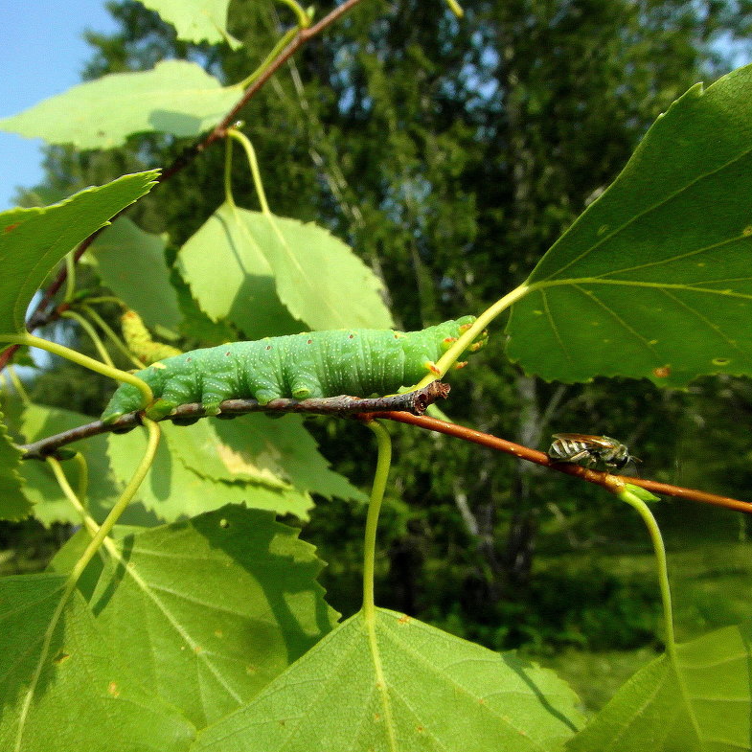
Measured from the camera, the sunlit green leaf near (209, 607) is 10.7 centimetres away.
